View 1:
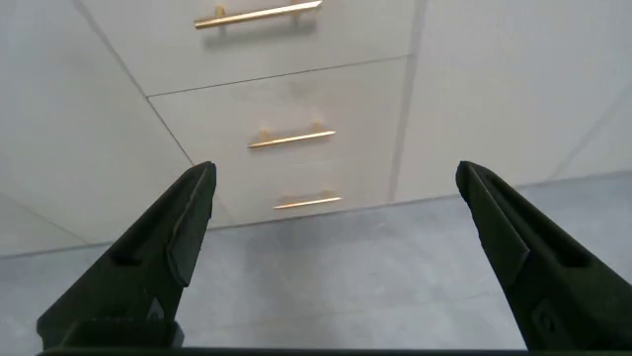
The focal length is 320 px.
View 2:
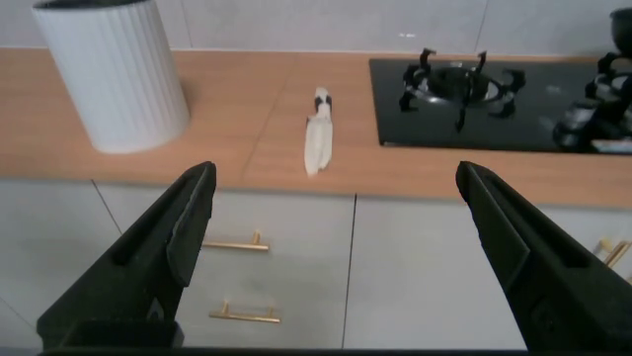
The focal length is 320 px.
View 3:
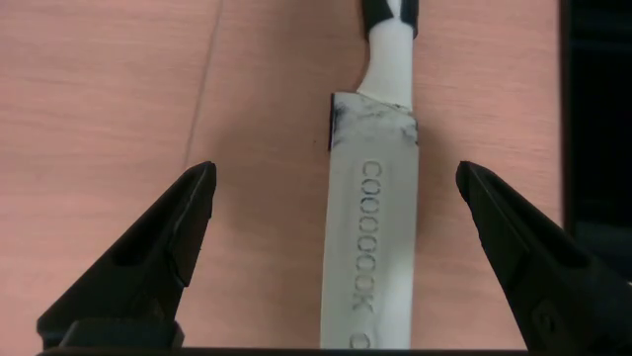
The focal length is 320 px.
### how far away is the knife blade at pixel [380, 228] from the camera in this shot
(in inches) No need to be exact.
6 inches.

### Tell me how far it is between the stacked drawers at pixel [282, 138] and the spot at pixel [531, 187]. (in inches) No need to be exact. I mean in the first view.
30 inches.

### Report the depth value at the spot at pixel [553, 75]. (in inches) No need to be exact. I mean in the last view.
8 inches.

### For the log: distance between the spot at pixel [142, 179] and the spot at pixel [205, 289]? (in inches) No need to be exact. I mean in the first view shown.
15 inches.

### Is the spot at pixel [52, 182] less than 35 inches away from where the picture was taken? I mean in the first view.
Yes.

